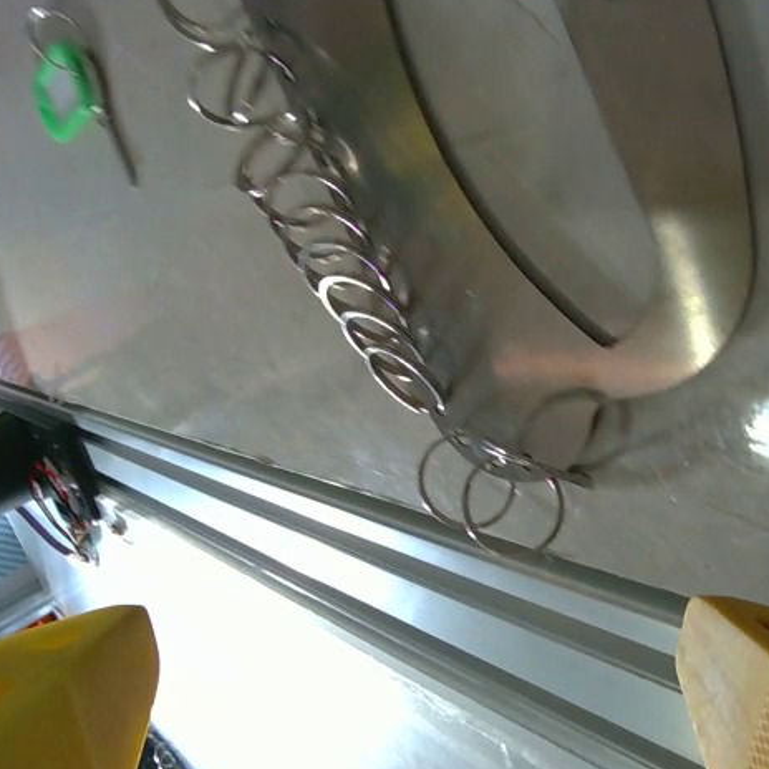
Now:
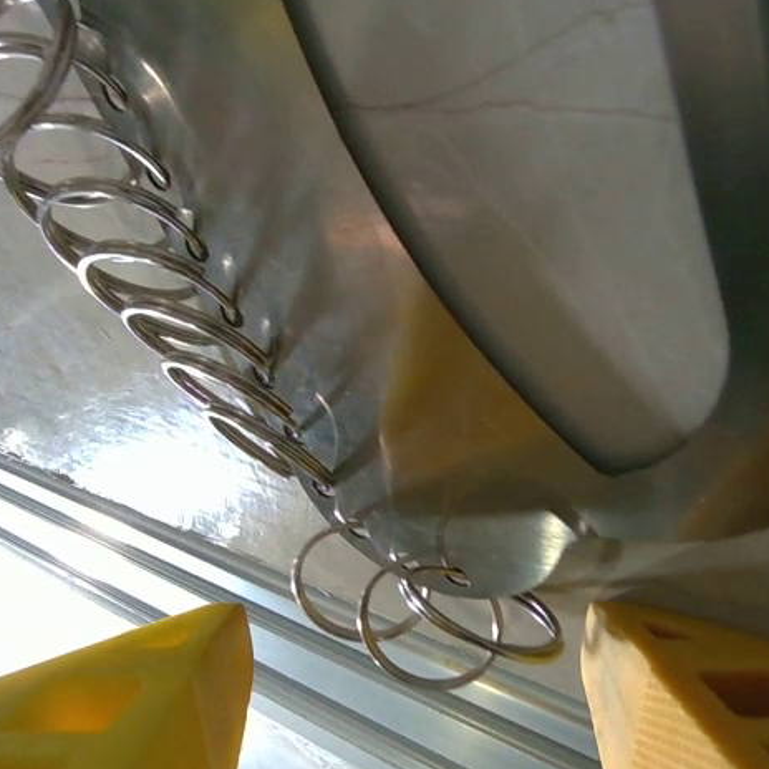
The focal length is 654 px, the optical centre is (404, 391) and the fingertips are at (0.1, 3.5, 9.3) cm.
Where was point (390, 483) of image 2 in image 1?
[481, 391]
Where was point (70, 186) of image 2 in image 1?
[297, 210]
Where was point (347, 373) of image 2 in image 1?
[453, 310]
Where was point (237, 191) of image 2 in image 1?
[390, 204]
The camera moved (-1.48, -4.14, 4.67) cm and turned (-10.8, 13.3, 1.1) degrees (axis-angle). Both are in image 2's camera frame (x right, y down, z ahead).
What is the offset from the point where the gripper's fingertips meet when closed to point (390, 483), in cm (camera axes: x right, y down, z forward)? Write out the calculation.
Match in image 1: (481, 391)
Lens distortion: small
Corrected for the turn = (481, 391) rotated by (10.8, -13.3, -1.1) degrees = (327, 266)
Shift in y = 266 - 483 = -217 px
Pixels from centre = 266 - 391 = -125 px
Depth = (focal length * move down - pixels from centre * move ahead) / shift = (654 * (-4.14) - (-125) * 4.67) / (-217) = (-2707.56 - (-583.75)) / (-217) = -2123.81 / (-217) = 9.8 cm
Right of the camera = (x - centre x) * depth / focal length = (390 - 404) * 9.8 / 654 = -0.2 cm
Down from the camera = (y - centre y) * depth / focal length = (483 - 391) * 9.8 / 654 = 1.4 cm
From the fingertips = (right, down, depth) - fingertips = (-0.2, 1.4, 9.8) - (0.1, 3.5, 9.3) = (-0.3, -2.1, 0.5) cm
Would the fingertips close on that exact spot? maybe
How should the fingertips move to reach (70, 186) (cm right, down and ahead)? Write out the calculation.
Match in image 1: (297, 210)
Lens distortion: small
Corrected for the turn = (297, 210) rotated by (10.8, -13.3, -1.1) degrees = (110, 52)
Shift in y = 52 - 186 = -134 px
Pixels from centre = 52 - 391 = -339 px
Depth = (focal length * move down - pixels from centre * move ahead) / shift = (654 * (-4.14) - (-339) * 4.67) / (-134) = (-2707.56 - (-1583.13)) / (-134) = -1124.43 / (-134) = 8.4 cm
Right of the camera = (x - centre x) * depth / focal length = (70 - 404) * 8.4 / 654 = -4.3 cm
Down from the camera = (y - centre y) * depth / focal length = (186 - 391) * 8.4 / 654 = -2.6 cm
From the fingertips = (right, down, depth) - fingertips = (-4.3, -2.6, 8.4) - (0.1, 3.5, 9.3) = (-4.4, -6.1, -0.9) cm
Would the fingertips close on that exact spot? no
